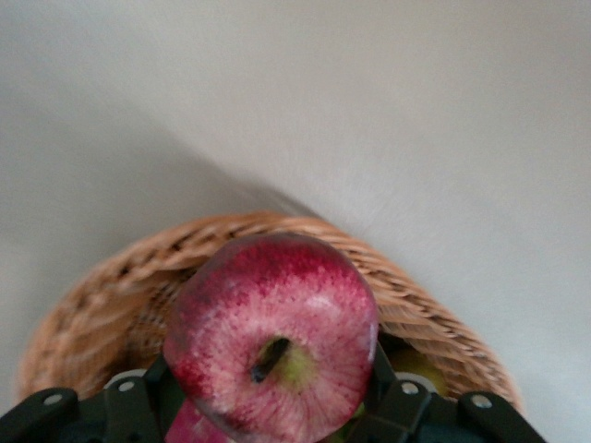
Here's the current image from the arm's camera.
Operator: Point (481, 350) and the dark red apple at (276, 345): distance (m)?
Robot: 0.194 m
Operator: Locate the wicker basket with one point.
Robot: (88, 310)
